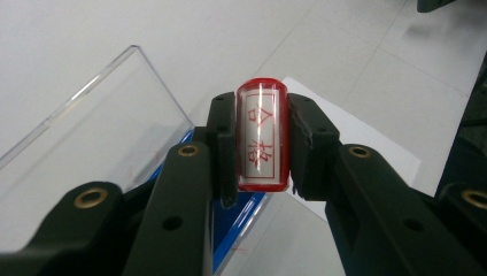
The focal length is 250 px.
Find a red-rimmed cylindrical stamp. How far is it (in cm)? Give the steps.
Position in the image: (262, 138)
Endpoints: (262, 78), (262, 191)
Span in the image = 191 − 78 = 113 px
Real span ≈ 4.7 cm
Distance from the camera = focal length × real span ÷ span in the image = 250 × 4.7 ÷ 113 = 10.4 cm
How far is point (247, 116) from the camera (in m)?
0.10
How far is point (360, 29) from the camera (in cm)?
29.6
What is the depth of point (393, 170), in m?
0.07
